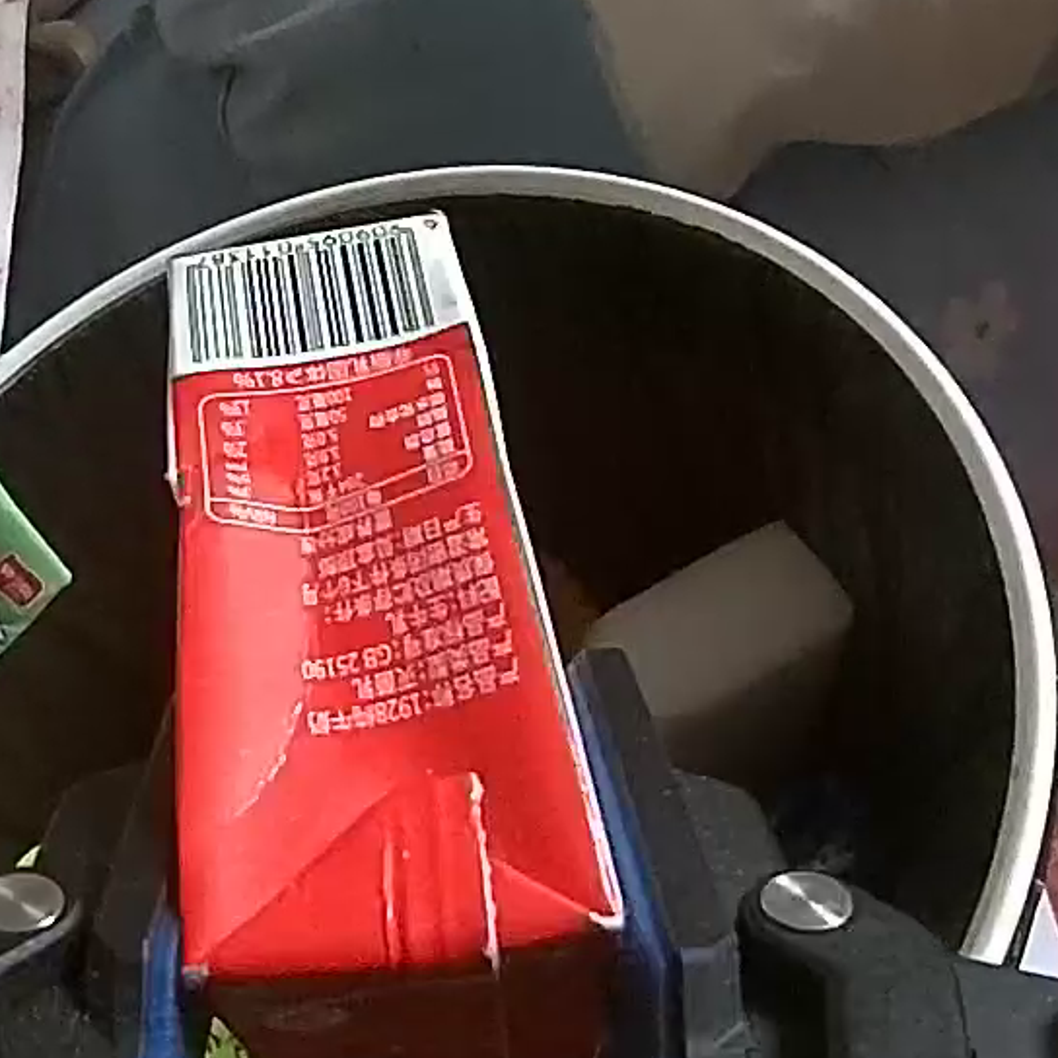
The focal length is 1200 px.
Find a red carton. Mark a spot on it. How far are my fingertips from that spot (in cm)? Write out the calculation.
Where the fingertips would meet: pixel (406, 697), depth ≈ 12.9 cm
Red carton: pixel (397, 889), depth ≈ 7.9 cm
Forward = object depth - fingertip depth = 7.9 - 12.9 = -5.0 cm
Right of the fingertips ≈ -0.1 cm
Down from the fingertips ≈ 0.0 cm
Straight-line distance = √(forward² + right² + down²) = √((-5.0)² + (-0.1)² + 0.0²) = 5.0 cm
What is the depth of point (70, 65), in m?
0.463
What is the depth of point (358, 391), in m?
0.116
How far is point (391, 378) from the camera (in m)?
0.117
